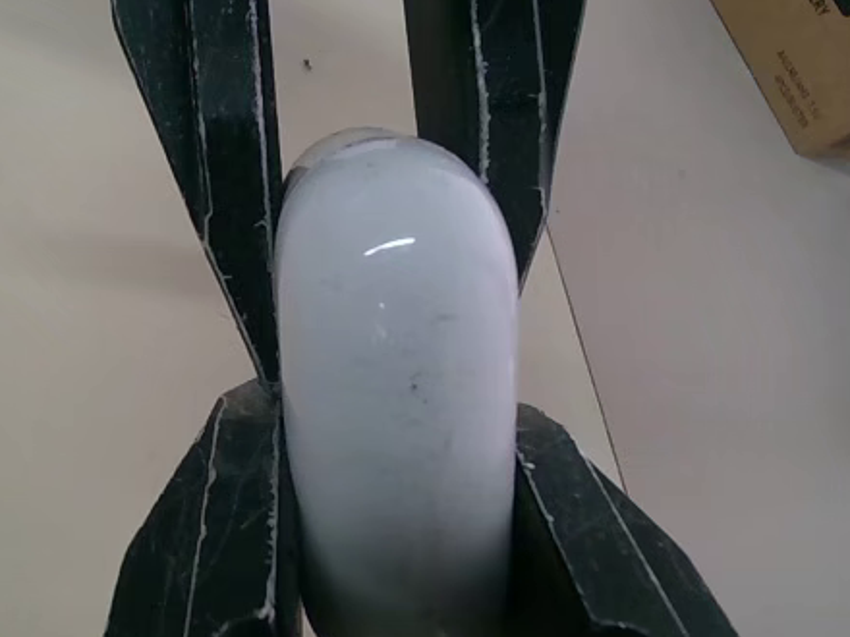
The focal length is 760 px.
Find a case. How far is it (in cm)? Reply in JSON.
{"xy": [398, 412], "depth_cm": 6.3}
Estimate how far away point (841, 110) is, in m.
0.36
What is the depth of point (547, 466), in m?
0.07
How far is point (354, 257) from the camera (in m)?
0.07
